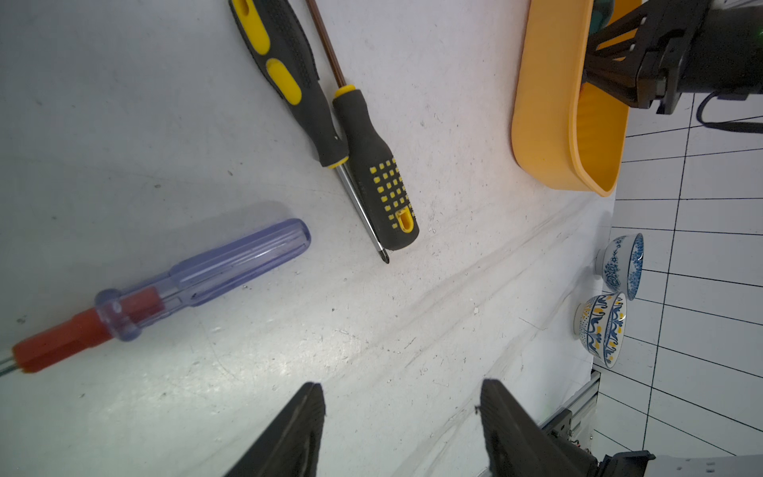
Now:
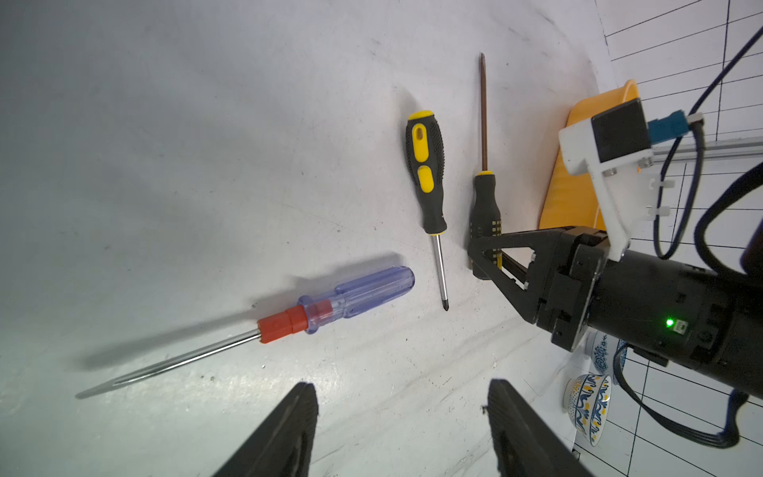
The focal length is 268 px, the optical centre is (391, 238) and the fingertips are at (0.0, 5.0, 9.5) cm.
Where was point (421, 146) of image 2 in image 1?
[252, 26]
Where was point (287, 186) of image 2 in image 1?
[11, 128]
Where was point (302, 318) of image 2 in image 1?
[97, 324]
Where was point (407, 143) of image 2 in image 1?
[238, 27]
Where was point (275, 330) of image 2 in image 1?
[50, 351]
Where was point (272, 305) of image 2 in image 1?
[55, 314]
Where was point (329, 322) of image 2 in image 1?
[162, 318]
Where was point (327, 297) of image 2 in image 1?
[149, 284]
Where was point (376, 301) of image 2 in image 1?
[240, 276]
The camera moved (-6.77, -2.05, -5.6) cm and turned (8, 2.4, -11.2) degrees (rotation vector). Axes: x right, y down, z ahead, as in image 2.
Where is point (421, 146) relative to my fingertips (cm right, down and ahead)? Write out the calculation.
In image 1: (252, 26)
Lens distortion: small
With the camera's turn undone = (252, 26) rotated by (-8, -2.4, 11.2) degrees = (289, 57)
Disparity in x = 289 - 421 = -132 px
Pixels from centre = 289 - 391 = -102 px
Depth = (focal length * move right - pixels from centre * move ahead) / disparity = (268 * (-6.77) - (-102) * (-5.6)) / (-132) = (-1814.36 - 571.2) / (-132) = -2385.56 / (-132) = 18.1 cm
Right of the camera: about 2.0 cm
Down from the camera: about -5.8 cm
From the fingertips = (right, down, depth) - fingertips = (2.0, -5.8, 18.1) - (0.0, 5.0, 9.5) = (2.0, -10.8, 8.6) cm
Is that point where the fingertips would close? no
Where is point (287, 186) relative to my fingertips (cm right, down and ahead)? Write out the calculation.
In image 1: (11, 128)
Lens distortion: small
With the camera's turn undone = (11, 128) rotated by (-8, -2.4, 11.2) degrees = (28, 94)
Disparity in x = 28 - 287 = -259 px
Pixels from centre = 28 - 391 = -363 px
Depth = (focal length * move right - pixels from centre * move ahead) / disparity = (268 * (-6.77) - (-363) * (-5.6)) / (-259) = (-1814.36 - 2032.8) / (-259) = -3847.16 / (-259) = 14.9 cm
Right of the camera: about -5.8 cm
Down from the camera: about -2.7 cm
From the fingertips = (right, down, depth) - fingertips = (-5.8, -2.7, 14.9) - (0.0, 5.0, 9.5) = (-5.8, -7.7, 5.4) cm
Is that point where the fingertips would close? no
